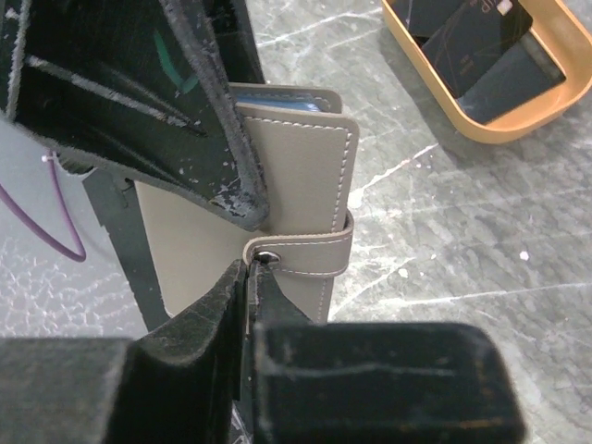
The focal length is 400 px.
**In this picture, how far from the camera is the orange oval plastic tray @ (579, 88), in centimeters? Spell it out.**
Thirty-one centimetres

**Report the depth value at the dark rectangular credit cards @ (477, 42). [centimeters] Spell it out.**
Thirty-five centimetres

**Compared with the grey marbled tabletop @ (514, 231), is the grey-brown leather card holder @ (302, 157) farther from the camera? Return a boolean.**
False

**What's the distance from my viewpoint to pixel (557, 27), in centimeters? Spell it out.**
Thirty-three centimetres

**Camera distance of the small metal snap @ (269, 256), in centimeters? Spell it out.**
Fourteen centimetres

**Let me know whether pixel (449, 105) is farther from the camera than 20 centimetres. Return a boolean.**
True

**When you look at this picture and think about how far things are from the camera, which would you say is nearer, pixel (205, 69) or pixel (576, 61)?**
Pixel (205, 69)

